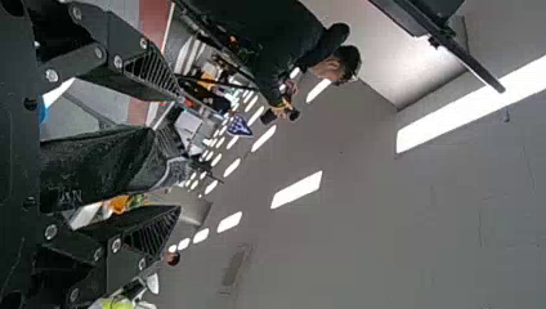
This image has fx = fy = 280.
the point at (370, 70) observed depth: 2.547 m
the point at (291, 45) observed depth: 1.251 m
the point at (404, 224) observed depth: 2.041 m
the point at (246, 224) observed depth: 5.065 m
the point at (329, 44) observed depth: 1.336 m
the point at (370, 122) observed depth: 3.192 m
